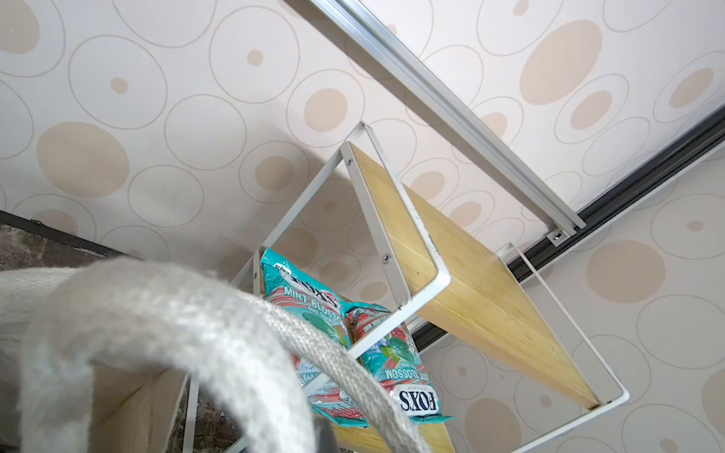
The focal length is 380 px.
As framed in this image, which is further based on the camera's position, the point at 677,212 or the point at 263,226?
the point at 677,212

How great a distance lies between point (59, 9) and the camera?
0.326m

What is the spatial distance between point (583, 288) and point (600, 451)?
24.7 cm

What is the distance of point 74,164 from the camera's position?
421 millimetres

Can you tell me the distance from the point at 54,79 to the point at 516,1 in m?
0.531

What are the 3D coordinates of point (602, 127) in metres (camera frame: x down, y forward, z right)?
(-0.143, 0.675, 0.357)

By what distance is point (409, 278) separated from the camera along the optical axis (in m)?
0.264

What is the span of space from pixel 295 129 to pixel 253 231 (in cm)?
18.1

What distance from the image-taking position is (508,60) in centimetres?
53.8

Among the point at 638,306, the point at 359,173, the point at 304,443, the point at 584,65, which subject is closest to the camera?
the point at 304,443

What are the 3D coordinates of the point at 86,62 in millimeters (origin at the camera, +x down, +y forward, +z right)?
(-167, 361, -298)

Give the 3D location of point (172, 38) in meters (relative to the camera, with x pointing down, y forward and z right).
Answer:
(-0.191, 0.379, -0.206)

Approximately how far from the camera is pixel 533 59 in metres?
0.548

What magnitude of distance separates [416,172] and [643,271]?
0.418 m

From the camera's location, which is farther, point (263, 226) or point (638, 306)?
point (638, 306)

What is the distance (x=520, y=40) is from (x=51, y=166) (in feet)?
1.990

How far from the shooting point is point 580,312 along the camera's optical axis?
0.771 metres

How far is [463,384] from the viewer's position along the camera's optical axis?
2.813 ft

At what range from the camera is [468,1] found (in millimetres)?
467

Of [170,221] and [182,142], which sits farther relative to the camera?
[170,221]

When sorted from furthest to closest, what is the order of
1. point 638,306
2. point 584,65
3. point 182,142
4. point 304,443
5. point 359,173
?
point 638,306 → point 584,65 → point 182,142 → point 359,173 → point 304,443

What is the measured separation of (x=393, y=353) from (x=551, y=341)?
167 millimetres

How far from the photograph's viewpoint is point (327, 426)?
3.59 inches
